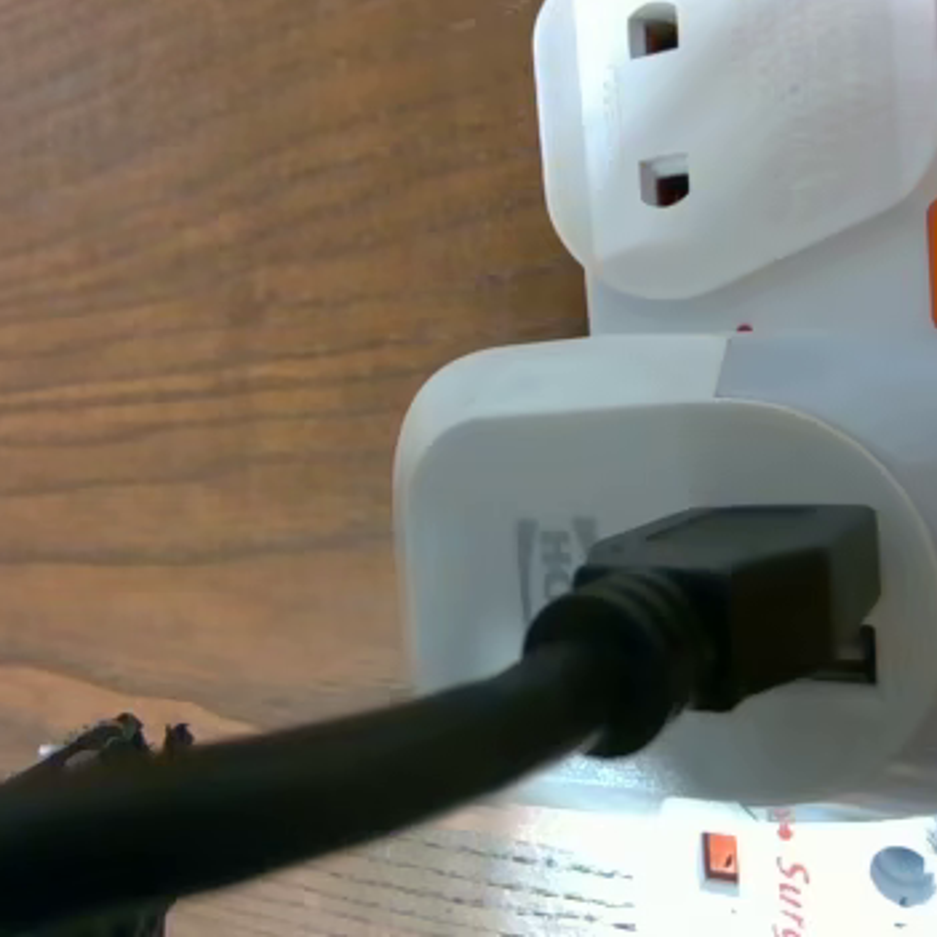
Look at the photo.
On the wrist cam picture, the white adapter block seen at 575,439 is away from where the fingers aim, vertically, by 3.8 cm up.
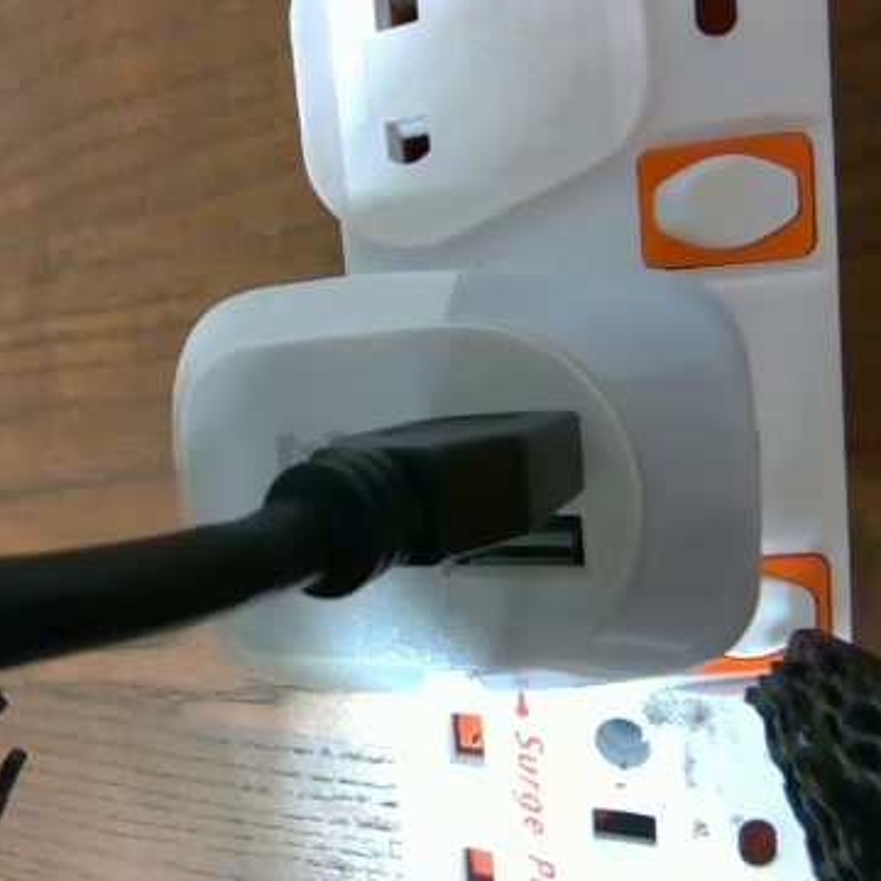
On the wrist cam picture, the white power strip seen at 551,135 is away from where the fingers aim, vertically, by 6.4 cm up.
